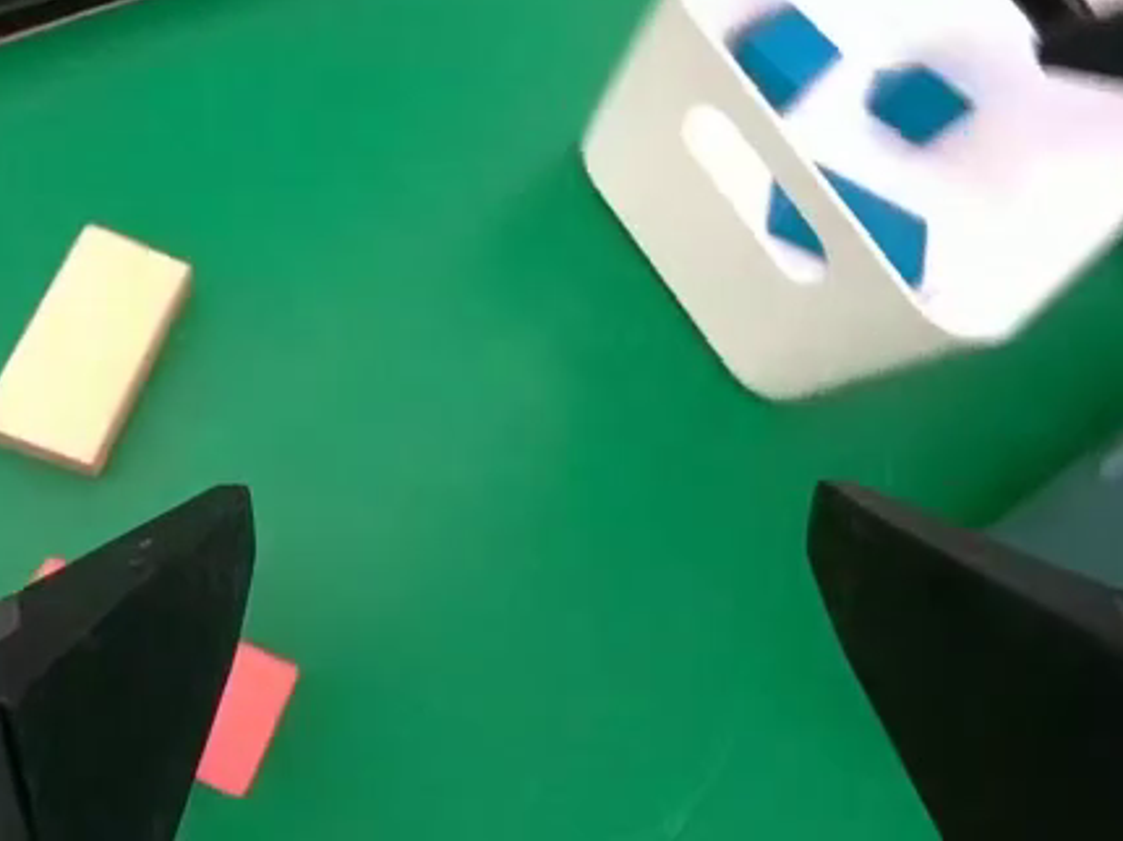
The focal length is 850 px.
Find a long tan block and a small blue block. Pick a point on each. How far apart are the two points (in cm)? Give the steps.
Long tan block: at (79, 366), depth ≈ 21.2 cm
Small blue block: at (915, 100), depth ≈ 34.0 cm
Difference in the image plane ≈ 30.3 cm
Depth difference = 34.0 - 21.2 = 12.8 cm
Distance = √(difference in the image plane² + depth difference²) = √(30.3² + 12.8²) = 32.9 cm
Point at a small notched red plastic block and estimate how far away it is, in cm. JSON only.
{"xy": [265, 675], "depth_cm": 18.7}
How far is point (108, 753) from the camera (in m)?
0.071
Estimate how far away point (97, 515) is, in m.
0.215
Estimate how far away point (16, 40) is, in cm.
25.1
